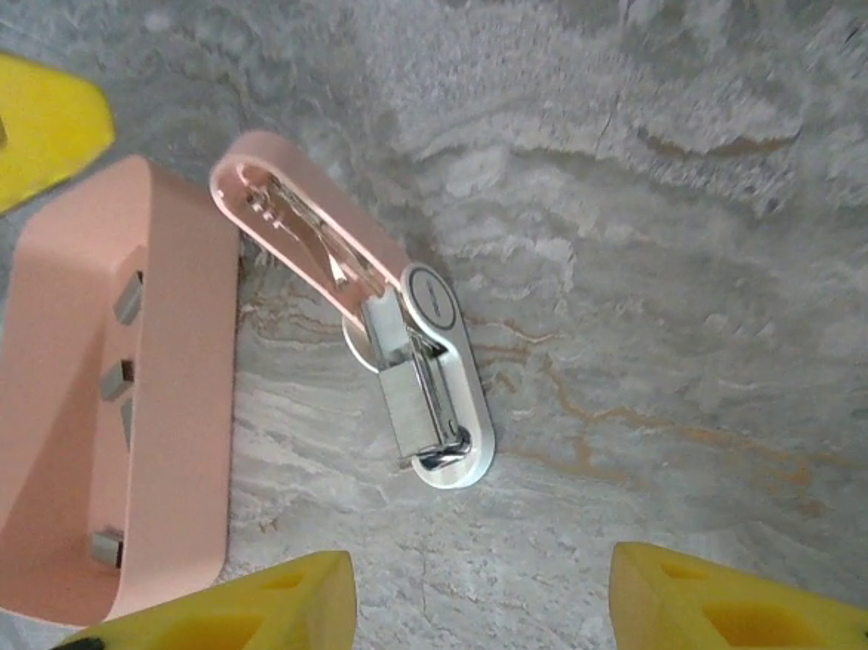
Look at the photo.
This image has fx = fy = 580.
For alignment with the staples @ (113,381), the direction of travel is left.
The forward distance from the fingertips along the gripper's pointing direction to the staples @ (113,381) is 7 inches.
